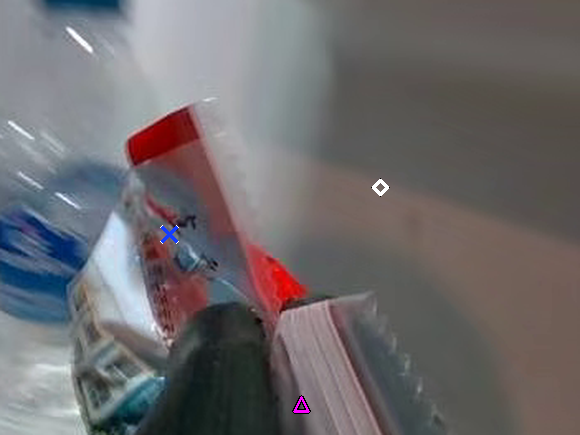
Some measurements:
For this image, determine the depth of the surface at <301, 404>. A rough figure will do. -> approximately 7 cm
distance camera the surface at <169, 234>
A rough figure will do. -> approximately 11 cm
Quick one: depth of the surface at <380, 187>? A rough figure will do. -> approximately 23 cm
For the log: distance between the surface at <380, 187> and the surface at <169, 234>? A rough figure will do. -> approximately 13 cm
